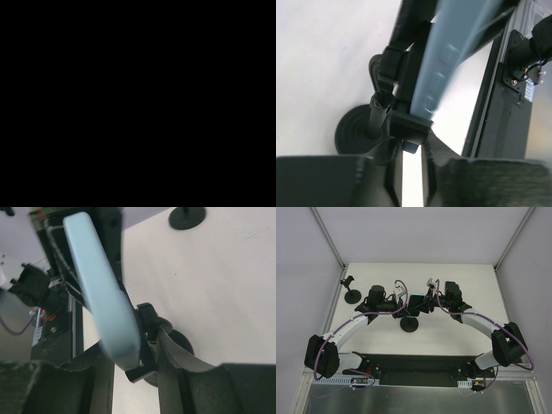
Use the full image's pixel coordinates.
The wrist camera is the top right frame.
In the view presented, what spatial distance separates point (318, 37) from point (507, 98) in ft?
1.456

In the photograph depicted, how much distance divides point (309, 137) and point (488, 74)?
0.417 meters

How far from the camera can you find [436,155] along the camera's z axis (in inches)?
3.01

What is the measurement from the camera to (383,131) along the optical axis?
0.938ft

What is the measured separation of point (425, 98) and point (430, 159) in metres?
0.028

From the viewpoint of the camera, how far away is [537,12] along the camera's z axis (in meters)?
0.587

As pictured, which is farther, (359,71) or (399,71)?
(359,71)

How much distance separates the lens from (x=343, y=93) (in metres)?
0.294

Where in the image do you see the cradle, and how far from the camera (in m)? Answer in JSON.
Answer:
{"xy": [410, 127], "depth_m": 0.091}

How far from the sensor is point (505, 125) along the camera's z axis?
408 millimetres

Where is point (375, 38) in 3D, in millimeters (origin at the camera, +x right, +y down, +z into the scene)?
(-80, -136, 340)

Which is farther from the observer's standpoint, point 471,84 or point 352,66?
point 471,84

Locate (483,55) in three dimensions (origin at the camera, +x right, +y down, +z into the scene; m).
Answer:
(0.179, -0.132, 0.442)

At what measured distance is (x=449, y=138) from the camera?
0.350m

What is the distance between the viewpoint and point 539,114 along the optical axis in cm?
46.9

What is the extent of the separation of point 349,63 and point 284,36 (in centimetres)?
11.0

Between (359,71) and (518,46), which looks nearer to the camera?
(359,71)

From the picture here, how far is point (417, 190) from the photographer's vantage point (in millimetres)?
302
